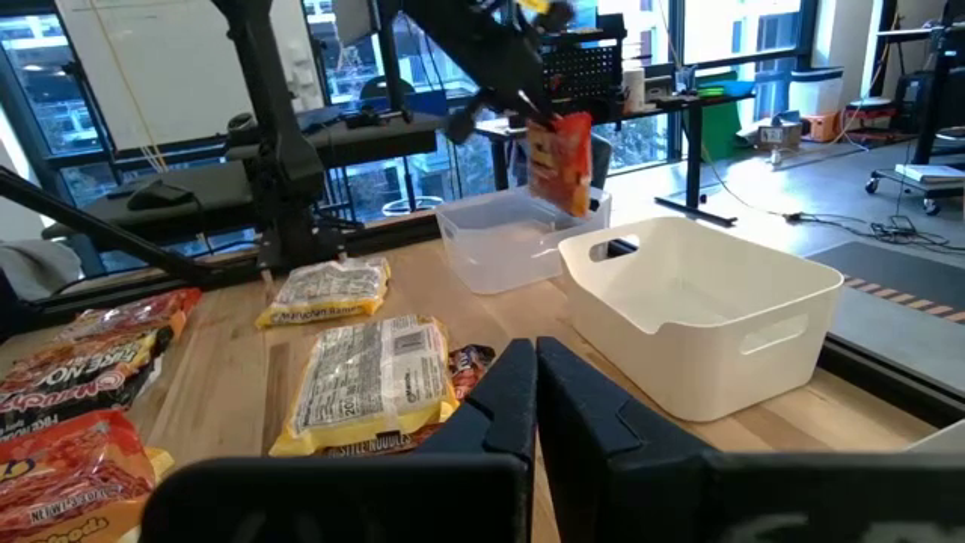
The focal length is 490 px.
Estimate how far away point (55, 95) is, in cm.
287.9
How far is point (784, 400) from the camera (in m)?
0.34
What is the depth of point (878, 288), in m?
2.11
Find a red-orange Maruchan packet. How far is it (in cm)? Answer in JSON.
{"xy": [558, 148], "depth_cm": 55.4}
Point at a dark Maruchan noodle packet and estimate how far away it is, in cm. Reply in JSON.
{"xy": [471, 361], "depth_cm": 37.5}
